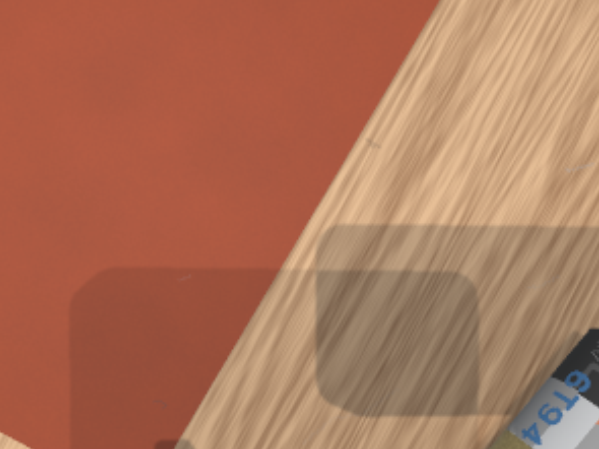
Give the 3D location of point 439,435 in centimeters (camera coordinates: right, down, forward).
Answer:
(3.3, 4.9, 15.7)

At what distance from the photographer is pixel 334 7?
158mm

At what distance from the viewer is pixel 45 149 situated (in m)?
0.154

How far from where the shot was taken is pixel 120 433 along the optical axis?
0.499 ft

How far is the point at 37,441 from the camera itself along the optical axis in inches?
5.94

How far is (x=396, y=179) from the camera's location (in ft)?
0.521

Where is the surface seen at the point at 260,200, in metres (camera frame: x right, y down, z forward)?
(-0.008, -0.005, 0.156)

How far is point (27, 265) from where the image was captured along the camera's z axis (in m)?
0.152

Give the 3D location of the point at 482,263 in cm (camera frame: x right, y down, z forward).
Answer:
(4.2, 0.9, 15.9)

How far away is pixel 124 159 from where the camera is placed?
154 mm

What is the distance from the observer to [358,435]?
156 mm

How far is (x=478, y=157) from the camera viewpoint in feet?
0.525
